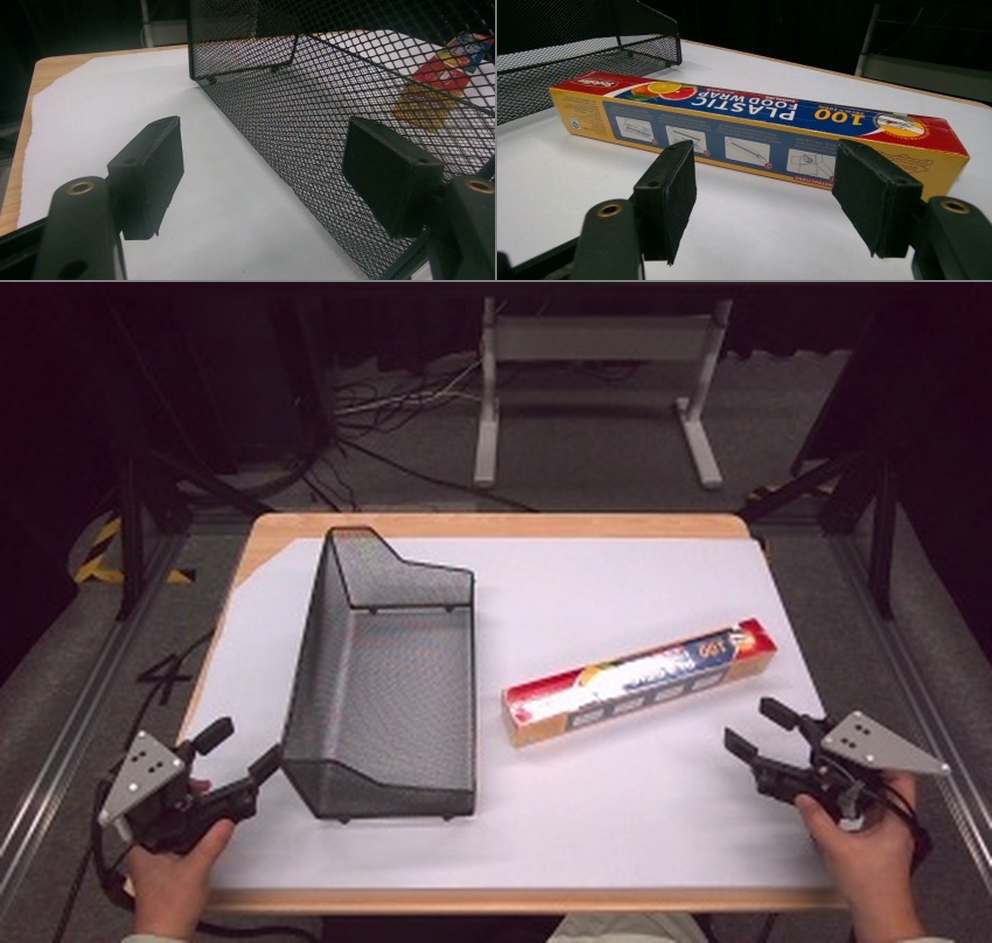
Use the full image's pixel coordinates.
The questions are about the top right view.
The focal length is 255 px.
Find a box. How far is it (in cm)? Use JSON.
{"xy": [754, 125], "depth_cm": 19.3}
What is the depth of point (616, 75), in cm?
26.0
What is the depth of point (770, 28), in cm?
160.3
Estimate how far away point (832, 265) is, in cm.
16.1
